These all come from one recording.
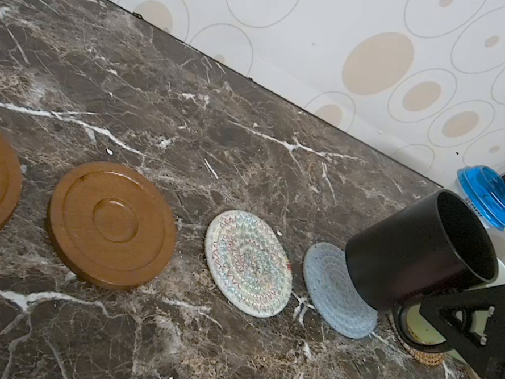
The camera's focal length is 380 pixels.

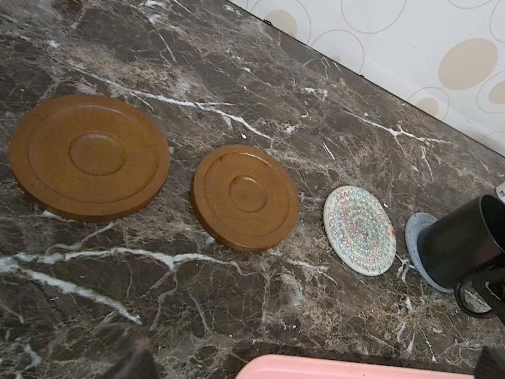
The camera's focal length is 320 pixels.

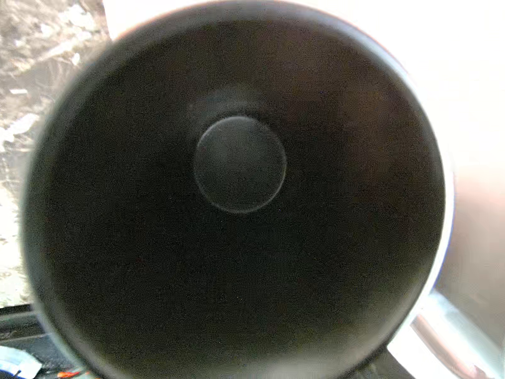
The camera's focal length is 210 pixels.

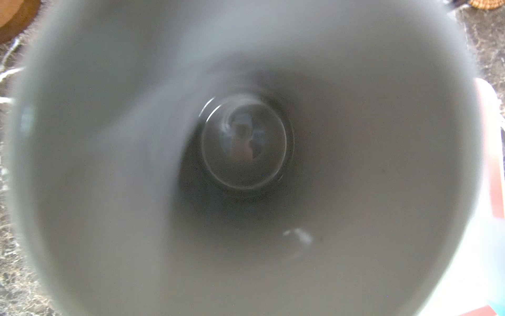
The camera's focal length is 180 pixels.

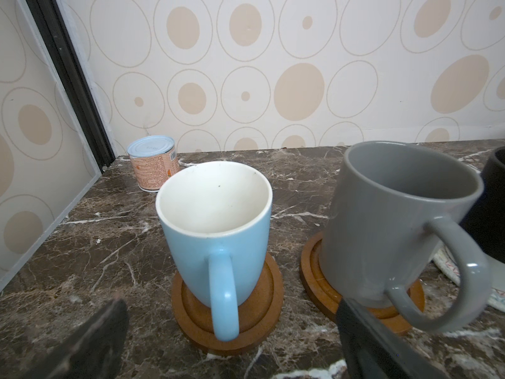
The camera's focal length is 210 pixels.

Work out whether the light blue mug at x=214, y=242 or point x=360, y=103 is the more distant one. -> point x=360, y=103
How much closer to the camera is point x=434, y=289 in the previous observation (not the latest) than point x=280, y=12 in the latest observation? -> 34.9 cm
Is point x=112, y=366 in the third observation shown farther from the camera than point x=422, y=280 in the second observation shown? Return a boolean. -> false
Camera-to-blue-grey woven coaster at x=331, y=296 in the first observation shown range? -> 43.4 cm
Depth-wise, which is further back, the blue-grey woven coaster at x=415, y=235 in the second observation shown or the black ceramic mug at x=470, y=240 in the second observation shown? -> the blue-grey woven coaster
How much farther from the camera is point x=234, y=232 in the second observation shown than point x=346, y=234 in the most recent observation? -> 12.6 cm
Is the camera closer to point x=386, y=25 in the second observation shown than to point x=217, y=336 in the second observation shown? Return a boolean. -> false
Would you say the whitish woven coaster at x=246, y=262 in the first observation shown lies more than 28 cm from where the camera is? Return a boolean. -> true
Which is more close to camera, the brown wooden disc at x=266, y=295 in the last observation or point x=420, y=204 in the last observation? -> point x=420, y=204 in the last observation
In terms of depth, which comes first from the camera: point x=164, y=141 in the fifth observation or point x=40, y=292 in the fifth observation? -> point x=40, y=292 in the fifth observation
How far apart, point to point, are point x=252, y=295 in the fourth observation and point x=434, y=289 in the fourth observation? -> 4.5 cm
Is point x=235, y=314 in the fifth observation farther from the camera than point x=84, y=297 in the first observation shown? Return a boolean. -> false
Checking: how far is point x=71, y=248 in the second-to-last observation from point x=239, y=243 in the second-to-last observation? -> 5.5 cm
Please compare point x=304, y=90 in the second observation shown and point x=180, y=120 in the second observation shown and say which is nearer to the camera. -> point x=180, y=120 in the second observation shown
